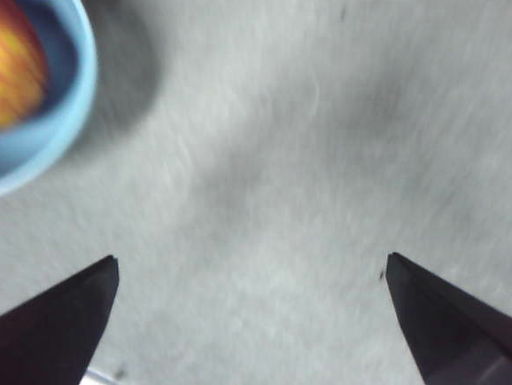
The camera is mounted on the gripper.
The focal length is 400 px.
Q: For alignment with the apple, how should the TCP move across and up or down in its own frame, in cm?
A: 10.2 cm to the left, 4.6 cm up
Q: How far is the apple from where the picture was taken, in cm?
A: 16.4 cm
